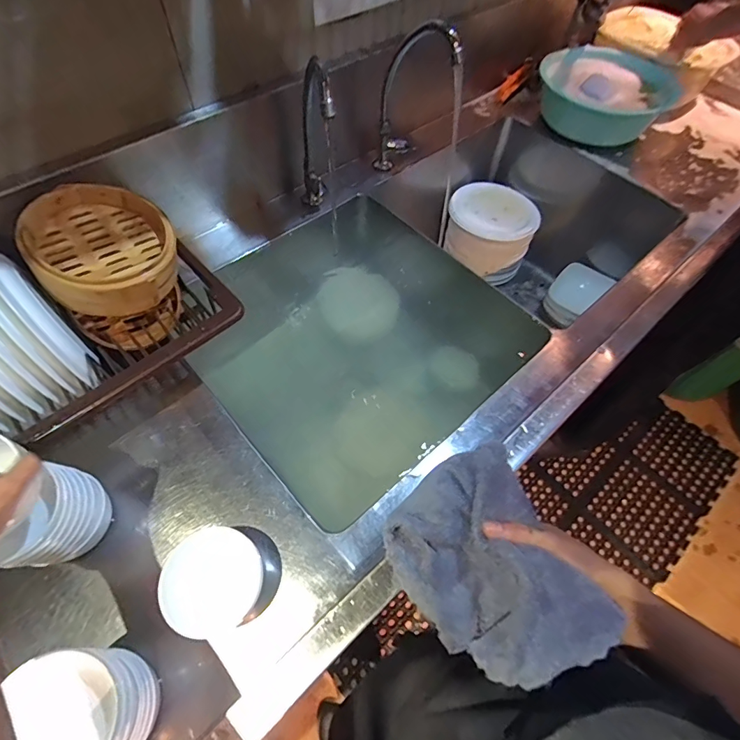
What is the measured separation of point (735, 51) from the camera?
3.483ft

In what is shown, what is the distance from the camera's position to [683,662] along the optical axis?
1.064 ft

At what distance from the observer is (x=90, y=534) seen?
19.96 inches

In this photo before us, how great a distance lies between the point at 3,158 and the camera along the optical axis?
22.37 inches

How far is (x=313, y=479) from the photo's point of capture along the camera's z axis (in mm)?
802

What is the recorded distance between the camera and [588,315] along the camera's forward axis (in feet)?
2.46

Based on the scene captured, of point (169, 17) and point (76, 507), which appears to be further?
point (169, 17)

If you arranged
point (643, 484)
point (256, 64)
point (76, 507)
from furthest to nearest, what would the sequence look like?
point (643, 484) > point (256, 64) > point (76, 507)

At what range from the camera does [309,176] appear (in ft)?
2.80

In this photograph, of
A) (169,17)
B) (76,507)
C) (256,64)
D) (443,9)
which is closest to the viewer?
(76,507)

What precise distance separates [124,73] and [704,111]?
1377mm

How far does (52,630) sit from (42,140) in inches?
24.69

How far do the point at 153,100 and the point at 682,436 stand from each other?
1.86 metres

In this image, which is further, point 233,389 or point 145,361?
point 233,389

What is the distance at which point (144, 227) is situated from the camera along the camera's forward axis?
63.2 centimetres

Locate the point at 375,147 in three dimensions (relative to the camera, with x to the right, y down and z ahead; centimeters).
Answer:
(1.4, -52.8, 100.7)

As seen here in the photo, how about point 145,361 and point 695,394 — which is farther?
point 695,394

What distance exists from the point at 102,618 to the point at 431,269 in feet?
2.53

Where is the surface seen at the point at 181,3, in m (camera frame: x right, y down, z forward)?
(-0.263, -0.510, 0.590)

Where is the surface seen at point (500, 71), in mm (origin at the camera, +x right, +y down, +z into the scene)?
(370, -844, 1201)

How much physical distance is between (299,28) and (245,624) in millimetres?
918

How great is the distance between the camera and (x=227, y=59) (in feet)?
2.25

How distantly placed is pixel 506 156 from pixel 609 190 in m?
0.29
